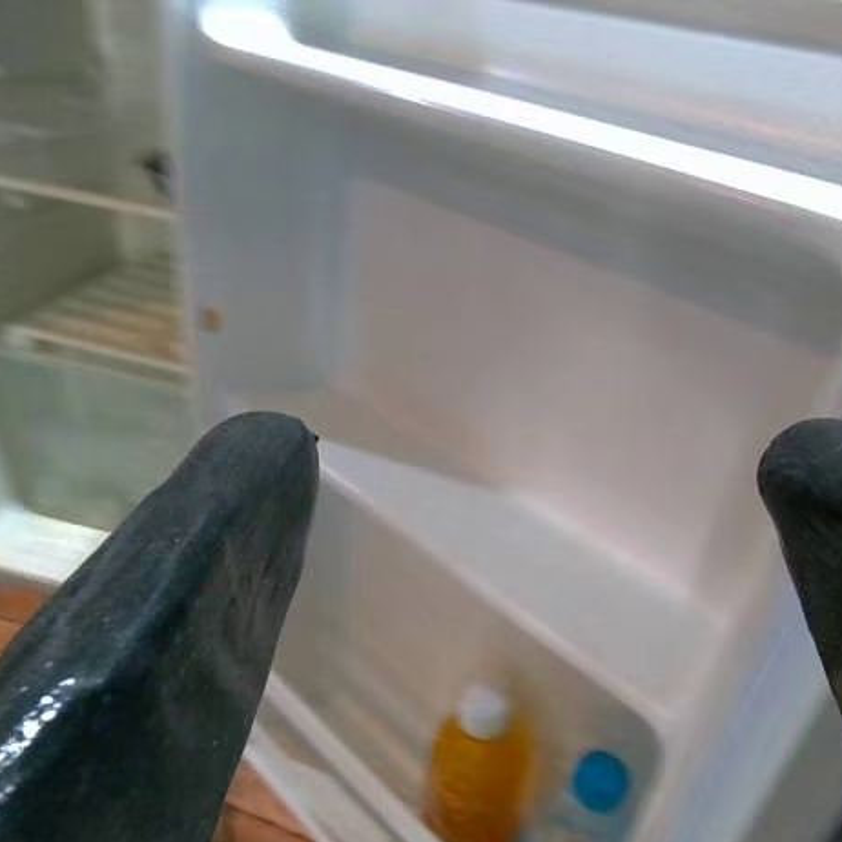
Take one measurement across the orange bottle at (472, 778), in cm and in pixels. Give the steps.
True size ≈ 6.3 cm
Opposite edges: (429, 771), (530, 788)
Apparent size = √((530 - 429)² + (788 - 771)²) = 102 px
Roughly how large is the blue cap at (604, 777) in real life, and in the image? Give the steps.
True size ≈ 3.0 cm
Opposite edges: (580, 802), (621, 761)
Apparent size = √((621 - 580)² + (802 - 761)²) = 58 px
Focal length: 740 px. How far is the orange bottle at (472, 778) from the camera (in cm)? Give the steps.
Distance = focal length × true size / apparent size = 740 × 6.3 / 102 = 45.7 cm
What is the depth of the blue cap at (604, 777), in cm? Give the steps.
Distance = focal length × true size / apparent size = 740 × 3.0 / 58 = 38.3 cm
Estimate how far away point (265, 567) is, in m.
0.083
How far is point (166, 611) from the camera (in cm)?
6.1
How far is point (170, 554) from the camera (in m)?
0.066
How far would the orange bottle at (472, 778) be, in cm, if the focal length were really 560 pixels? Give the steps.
Distance = focal length × true size / apparent size = 560 × 6.3 / 102 = 34.6 cm
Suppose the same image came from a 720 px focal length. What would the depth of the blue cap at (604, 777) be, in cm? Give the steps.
Distance = focal length × true size / apparent size = 720 × 3.0 / 58 = 37.2 cm
